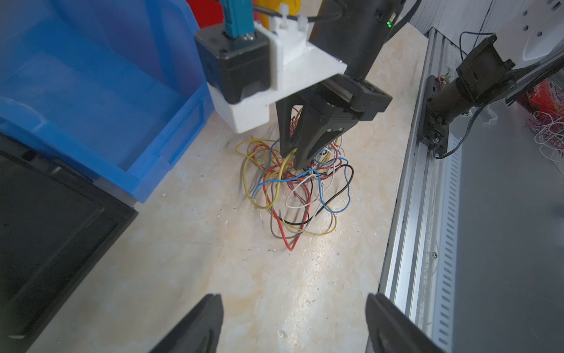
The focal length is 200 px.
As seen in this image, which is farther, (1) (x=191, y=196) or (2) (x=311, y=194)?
(2) (x=311, y=194)

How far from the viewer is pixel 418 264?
30.5 cm

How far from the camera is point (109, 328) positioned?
0.177 metres

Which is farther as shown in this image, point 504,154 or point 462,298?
point 504,154

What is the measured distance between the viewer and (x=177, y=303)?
0.650 ft

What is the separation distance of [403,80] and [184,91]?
0.445 meters

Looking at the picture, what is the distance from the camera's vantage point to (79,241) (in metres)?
0.157

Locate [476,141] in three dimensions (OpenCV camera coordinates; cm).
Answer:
(43.5, -10.0, 45.7)

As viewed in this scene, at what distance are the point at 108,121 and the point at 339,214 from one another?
0.304 metres

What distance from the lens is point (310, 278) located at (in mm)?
248

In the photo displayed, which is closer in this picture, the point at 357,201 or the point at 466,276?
the point at 357,201

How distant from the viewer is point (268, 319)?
0.220 metres

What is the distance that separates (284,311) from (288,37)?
0.243 m

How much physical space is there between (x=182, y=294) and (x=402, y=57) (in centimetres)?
59.6

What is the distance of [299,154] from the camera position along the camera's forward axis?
0.647 ft

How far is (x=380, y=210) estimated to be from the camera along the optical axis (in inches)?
12.41

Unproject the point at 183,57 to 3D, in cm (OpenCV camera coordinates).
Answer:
(-11.0, -12.6, 20.5)

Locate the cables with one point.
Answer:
(299, 195)
